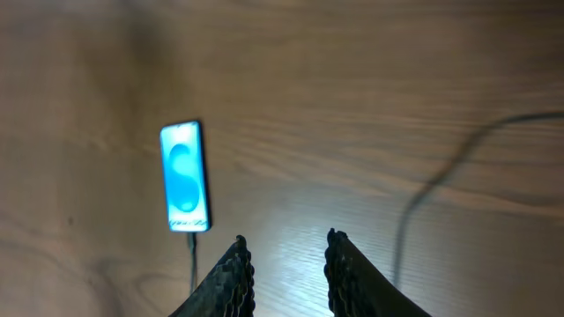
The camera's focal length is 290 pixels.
<question>Compute the depth of the point at [65, 281] in camera coordinates. A rough figure will do. Tell me briefly.</question>
<answer>55 cm.</answer>
<question>What is the direct line distance between the point at [14, 180] and the point at [65, 281]? A rough figure will do. Tell me briefly.</question>
<answer>It's about 25 cm.</answer>
<question>Not the pixel distance, the real one: how far is the point at [101, 76] from the point at [233, 121]? A rough figure will do. Tell me briefly.</question>
<answer>Approximately 28 cm.</answer>
<question>Taking 46 cm as the threshold, is the point at [14, 180] beyond it from the camera? Return a boolean.</question>
<answer>True</answer>
<question>Depth of the point at [292, 127] from the viewer? A rough figure will do. Tell me briefly.</question>
<answer>The depth is 36 cm.</answer>
<question>what depth is the point at [101, 76] at
A rough figure will do. Tell me briefly.</question>
<answer>I'd estimate 49 cm.</answer>
<question>Judging from the image, how far is the point at [292, 127] from the point at [453, 278]? A rough figure will do. Tell me briefly.</question>
<answer>Straight line: 24 cm.</answer>
